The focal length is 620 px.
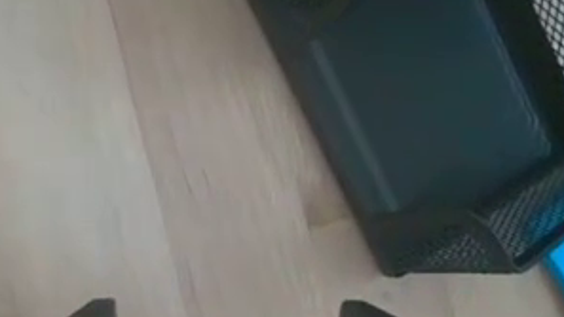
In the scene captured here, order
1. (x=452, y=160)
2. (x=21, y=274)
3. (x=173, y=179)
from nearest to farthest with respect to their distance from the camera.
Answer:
(x=21, y=274) < (x=173, y=179) < (x=452, y=160)

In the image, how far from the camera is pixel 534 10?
247mm

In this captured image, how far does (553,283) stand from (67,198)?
0.181 meters

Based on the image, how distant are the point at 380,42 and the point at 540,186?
0.239ft

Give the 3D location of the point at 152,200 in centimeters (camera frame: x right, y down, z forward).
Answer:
(-3.9, 1.2, 18.1)

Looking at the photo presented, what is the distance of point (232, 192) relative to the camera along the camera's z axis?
0.635 ft

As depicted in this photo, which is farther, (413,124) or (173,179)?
(413,124)

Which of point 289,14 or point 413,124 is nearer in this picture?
point 289,14

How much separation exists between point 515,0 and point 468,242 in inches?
4.36

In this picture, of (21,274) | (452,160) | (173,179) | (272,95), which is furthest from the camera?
(452,160)

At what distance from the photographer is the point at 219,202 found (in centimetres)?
19.1

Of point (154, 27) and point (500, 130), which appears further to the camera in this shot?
point (500, 130)

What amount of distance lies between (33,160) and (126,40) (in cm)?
4.6

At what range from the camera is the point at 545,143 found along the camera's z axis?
0.252 m

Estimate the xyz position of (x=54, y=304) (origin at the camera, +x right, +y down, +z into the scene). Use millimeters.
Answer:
(-63, 40, 163)

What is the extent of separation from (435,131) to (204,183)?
0.291 ft

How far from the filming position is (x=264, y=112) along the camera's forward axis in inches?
8.00

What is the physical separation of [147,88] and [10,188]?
5.1 centimetres

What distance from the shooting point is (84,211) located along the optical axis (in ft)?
0.563

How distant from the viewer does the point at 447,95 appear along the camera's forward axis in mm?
236

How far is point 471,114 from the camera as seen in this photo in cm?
23.9

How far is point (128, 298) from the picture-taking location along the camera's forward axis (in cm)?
17.3

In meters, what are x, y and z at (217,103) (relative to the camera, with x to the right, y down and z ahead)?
(-0.021, -0.017, 0.196)
